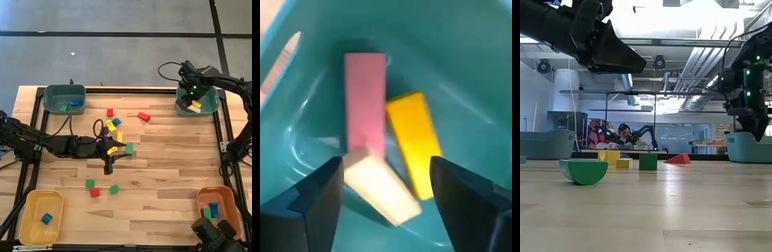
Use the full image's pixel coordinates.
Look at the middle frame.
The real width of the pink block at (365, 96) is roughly 2.4cm.
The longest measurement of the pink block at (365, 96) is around 5.3cm.
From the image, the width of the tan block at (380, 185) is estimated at 2.5cm.
